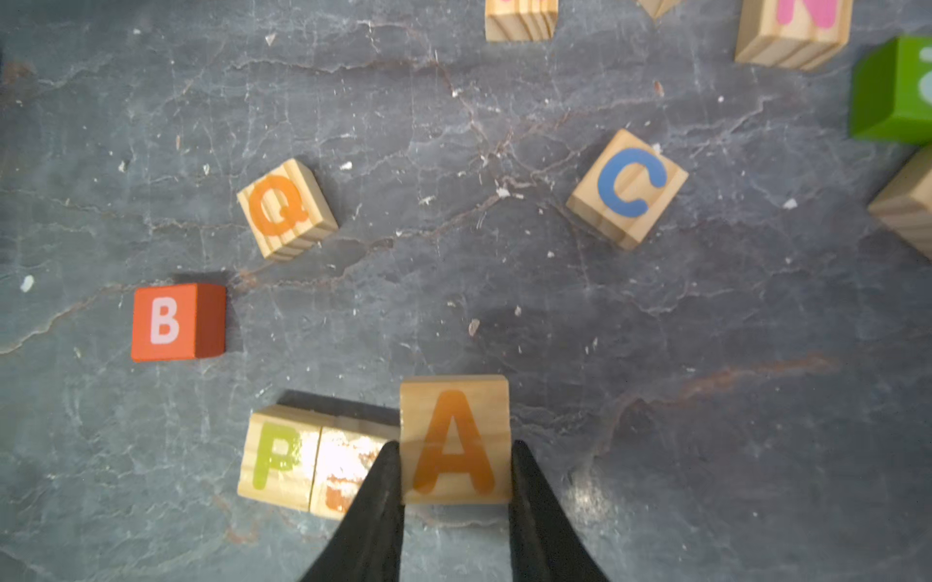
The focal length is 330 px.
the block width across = 3.1 cm
